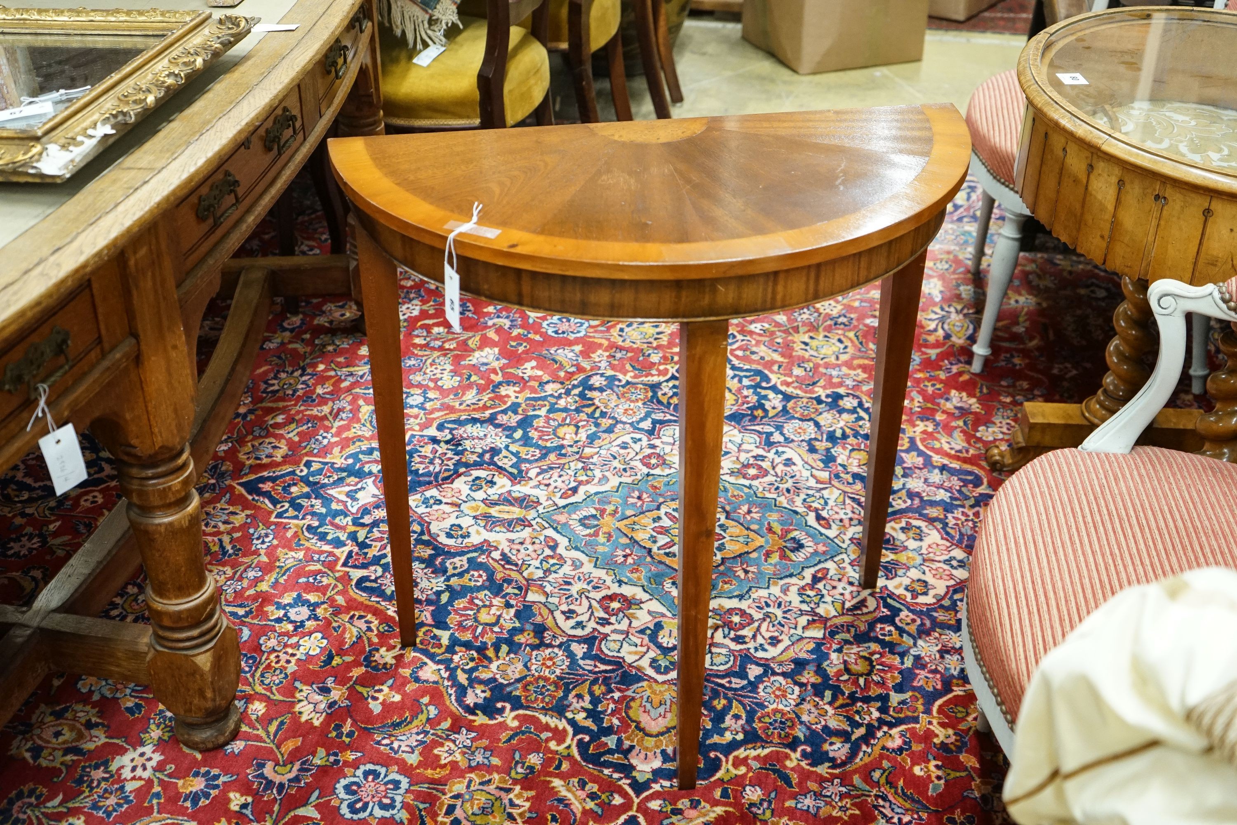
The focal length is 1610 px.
The turned table leg at (168, 503) is roughly 9 cm across.
The photo places the turned table leg at (168, 503) at a depth of 200 cm.
The distance separating the mahogany table top at (667, 188) and the turned table leg at (168, 503) is roughly 73 cm.
